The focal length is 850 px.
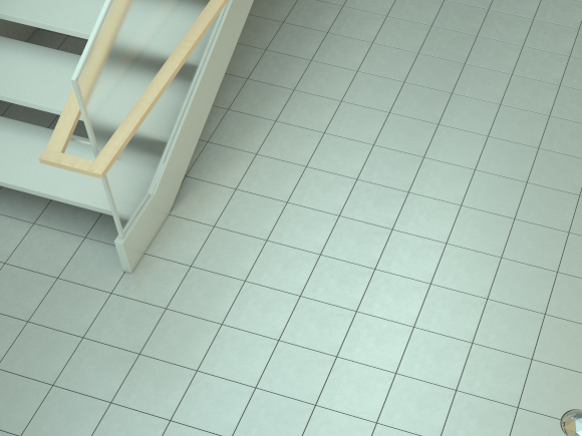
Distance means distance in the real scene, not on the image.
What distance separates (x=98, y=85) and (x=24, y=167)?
1.18 meters

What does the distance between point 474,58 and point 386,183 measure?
135cm

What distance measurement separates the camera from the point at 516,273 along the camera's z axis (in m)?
4.79

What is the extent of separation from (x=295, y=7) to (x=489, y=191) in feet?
7.11

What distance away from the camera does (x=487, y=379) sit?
4275mm

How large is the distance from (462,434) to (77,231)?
249 cm

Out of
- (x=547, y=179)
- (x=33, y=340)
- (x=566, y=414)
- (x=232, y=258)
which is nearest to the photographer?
(x=566, y=414)

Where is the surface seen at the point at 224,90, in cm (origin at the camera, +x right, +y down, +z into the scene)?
(-42, -77, 600)

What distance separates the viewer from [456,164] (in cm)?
544

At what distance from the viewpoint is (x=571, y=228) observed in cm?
502

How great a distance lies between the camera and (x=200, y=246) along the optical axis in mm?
5022

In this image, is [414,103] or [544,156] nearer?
[544,156]

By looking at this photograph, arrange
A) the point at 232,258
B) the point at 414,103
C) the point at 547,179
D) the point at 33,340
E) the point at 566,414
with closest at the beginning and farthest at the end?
the point at 566,414 < the point at 33,340 < the point at 232,258 < the point at 547,179 < the point at 414,103

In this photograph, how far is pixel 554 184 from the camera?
528cm

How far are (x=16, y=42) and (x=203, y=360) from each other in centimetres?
249

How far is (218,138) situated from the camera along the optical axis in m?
5.67

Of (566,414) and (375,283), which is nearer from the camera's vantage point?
(566,414)

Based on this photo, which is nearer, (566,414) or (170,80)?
(566,414)

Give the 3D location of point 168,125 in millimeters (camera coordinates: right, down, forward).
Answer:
(-659, -463, 5057)

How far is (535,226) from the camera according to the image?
504cm

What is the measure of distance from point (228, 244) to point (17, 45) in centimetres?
186

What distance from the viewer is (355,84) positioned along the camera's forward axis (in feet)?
19.7

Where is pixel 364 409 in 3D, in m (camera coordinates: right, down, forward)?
(0.36, 0.93, 4.17)
